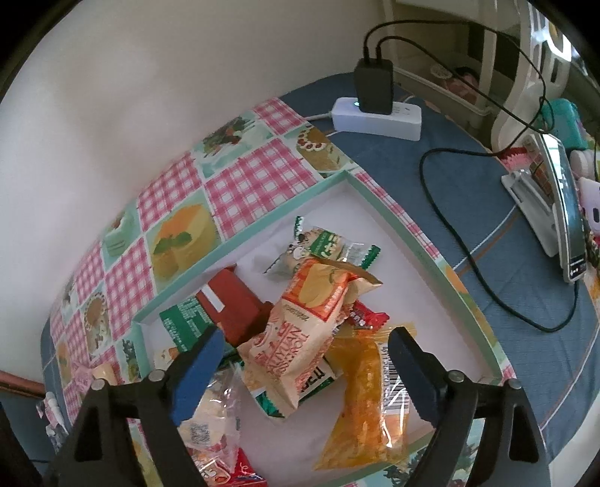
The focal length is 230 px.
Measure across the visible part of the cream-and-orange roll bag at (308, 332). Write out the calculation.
Actual size ~ 4.2 cm
Edges: (272, 308), (329, 346)
Size in pixels = sqrt((329 - 272)**2 + (346 - 308)**2) = 69 px
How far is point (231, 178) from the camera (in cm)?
27.1
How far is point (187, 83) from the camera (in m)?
0.236
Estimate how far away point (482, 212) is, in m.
0.180
